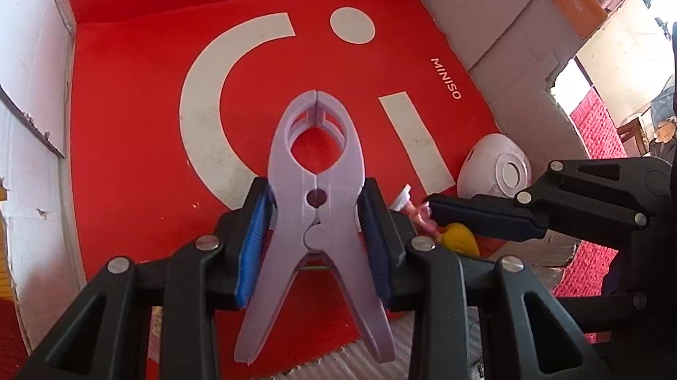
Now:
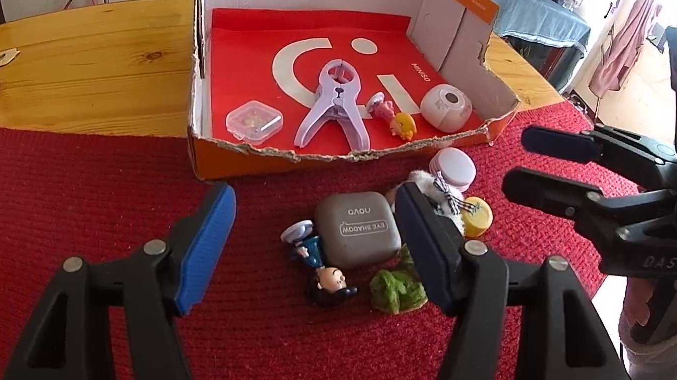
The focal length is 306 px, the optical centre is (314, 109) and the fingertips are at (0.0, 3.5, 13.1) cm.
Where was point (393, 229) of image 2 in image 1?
out of view
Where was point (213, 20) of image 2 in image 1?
[74, 14]
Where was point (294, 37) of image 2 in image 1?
[224, 20]
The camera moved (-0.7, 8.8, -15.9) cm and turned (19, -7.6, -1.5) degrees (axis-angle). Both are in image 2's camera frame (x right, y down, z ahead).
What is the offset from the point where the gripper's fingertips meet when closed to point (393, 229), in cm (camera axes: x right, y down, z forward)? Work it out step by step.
Same point in image 1: out of view, so can't triangulate
Estimated depth ≈ 17.1 cm
Right of the camera ≈ 4.8 cm
Down from the camera ≈ 7.3 cm
Offset = (right, down, depth) − fingertips = (4.8, 7.3, 17.1) − (0.0, 3.5, 13.1) = (4.8, 3.8, 4.0) cm
Would closing now pinch that exact spot? no
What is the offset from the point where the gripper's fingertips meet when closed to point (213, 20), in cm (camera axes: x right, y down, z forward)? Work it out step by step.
Same point in image 1: (74, 14)
Lens distortion: too large to triangulate
Estimated depth ≈ 32.0 cm
Right of the camera ≈ -11.2 cm
Down from the camera ≈ -10.0 cm
Offset = (right, down, depth) − fingertips = (-11.2, -10.0, 32.0) − (0.0, 3.5, 13.1) = (-11.2, -13.5, 18.9) cm
Would closing now pinch that exact spot? no
